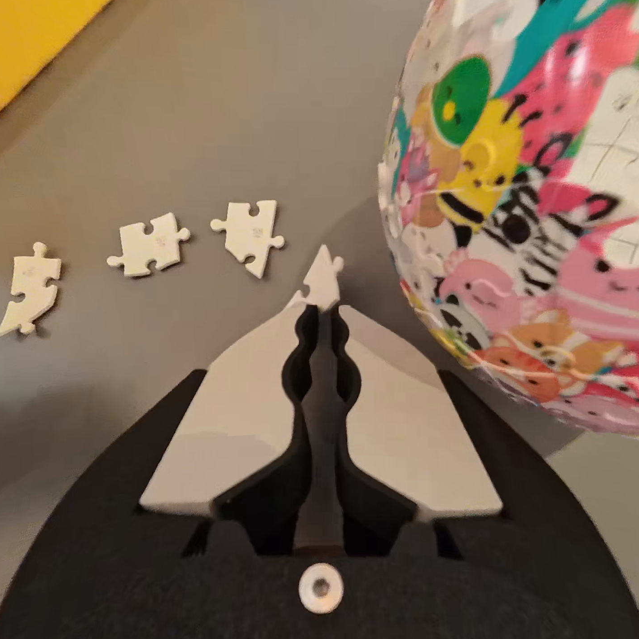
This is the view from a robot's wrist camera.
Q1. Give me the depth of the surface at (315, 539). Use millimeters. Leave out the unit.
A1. 131

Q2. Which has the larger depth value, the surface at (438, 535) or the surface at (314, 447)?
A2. surface at (314, 447)

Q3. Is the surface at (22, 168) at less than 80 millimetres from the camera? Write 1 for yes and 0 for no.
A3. 0

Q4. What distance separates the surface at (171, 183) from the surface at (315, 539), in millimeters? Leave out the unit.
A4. 177

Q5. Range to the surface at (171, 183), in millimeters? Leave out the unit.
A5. 188

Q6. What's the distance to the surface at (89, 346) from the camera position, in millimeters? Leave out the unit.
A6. 164

